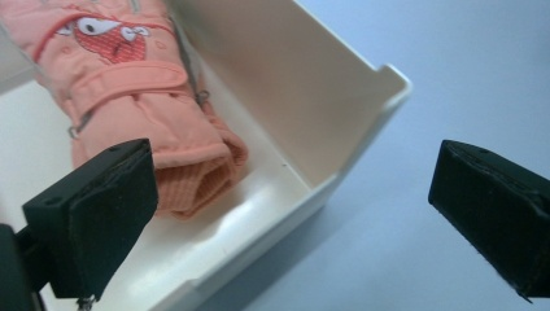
Operator: Estimate depth: the padded salmon-pink winter glove at pixel (140, 110).
Robot: The depth is 15.6 centimetres.
Operator: Quick one: depth of the spot at pixel (426, 283)?
Robot: Close to 20.8 centimetres.
Operator: Depth comparison between the spot at pixel (518, 193) and the spot at pixel (483, 112): which is farther?
Robot: The spot at pixel (483, 112) is the more distant one.
Operator: How far is the spot at pixel (306, 244) from where the picture was taken?
Robot: Roughly 21.5 centimetres.
Operator: From this vantage point, how far off is the spot at pixel (444, 58)?
Robot: Roughly 30.3 centimetres from the viewpoint.
Operator: How far away does the spot at pixel (363, 38) sit from the point where this was shot?
Robot: The camera is 30.9 centimetres from the spot at pixel (363, 38).
Operator: How far apart, point to point, are the spot at pixel (483, 112) and the padded salmon-pink winter glove at pixel (140, 110)?
Robot: Around 30.5 centimetres.
